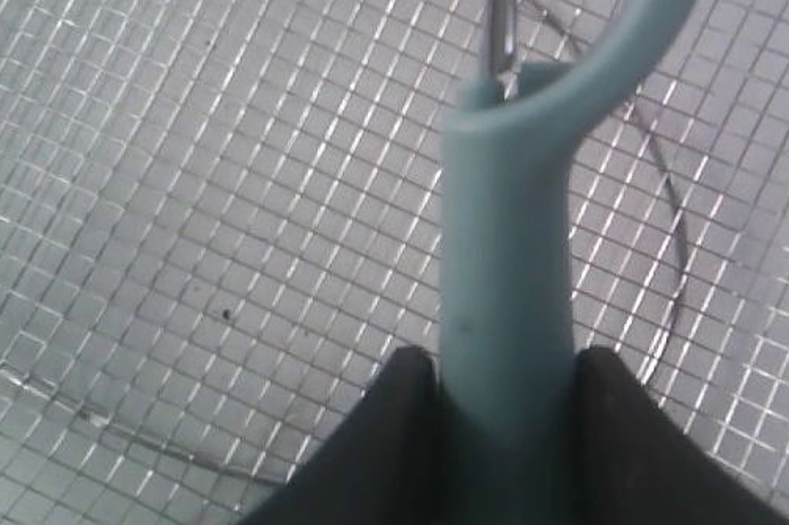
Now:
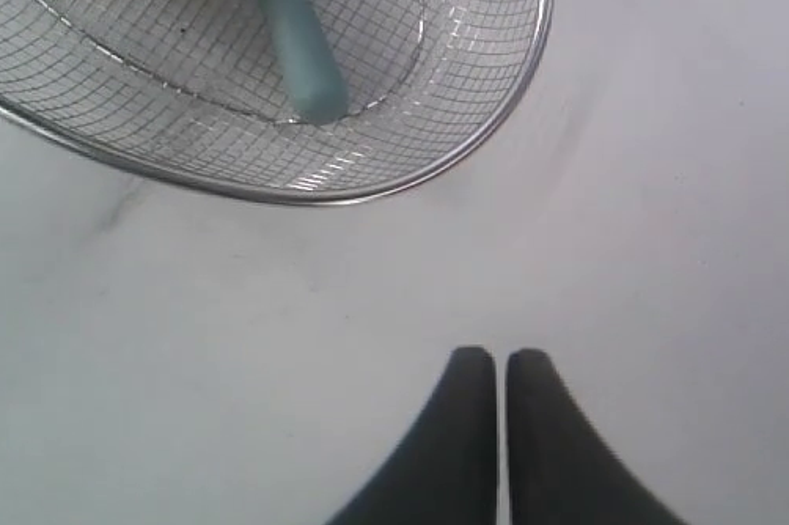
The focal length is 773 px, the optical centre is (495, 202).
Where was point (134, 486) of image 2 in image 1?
out of view
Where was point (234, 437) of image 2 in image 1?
out of view
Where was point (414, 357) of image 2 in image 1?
out of view
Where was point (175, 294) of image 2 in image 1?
out of view
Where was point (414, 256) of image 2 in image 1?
out of view
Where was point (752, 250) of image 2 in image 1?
out of view
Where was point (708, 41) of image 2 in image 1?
out of view
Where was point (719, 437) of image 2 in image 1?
out of view
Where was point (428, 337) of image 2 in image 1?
out of view
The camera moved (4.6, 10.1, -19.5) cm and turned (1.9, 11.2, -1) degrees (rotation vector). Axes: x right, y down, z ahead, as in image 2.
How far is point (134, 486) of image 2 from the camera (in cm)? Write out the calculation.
Match in image 1: out of view, so can't triangulate
Depth by eye ~ 32.3 cm
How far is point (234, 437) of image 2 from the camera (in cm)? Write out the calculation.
Match in image 1: out of view, so can't triangulate
Depth by eye ~ 33.3 cm
